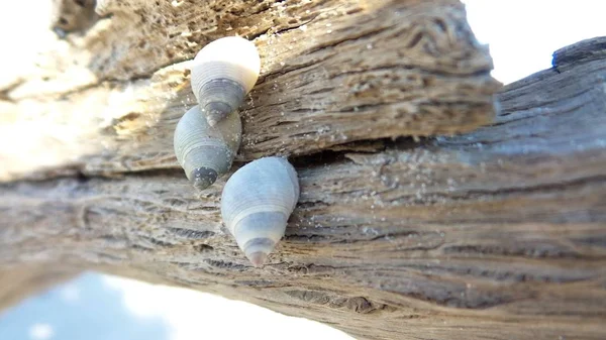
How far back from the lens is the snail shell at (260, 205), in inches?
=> ~4.7 inches
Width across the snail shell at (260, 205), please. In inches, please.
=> ~0.4 inches
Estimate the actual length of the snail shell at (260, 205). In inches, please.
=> ~0.6 inches
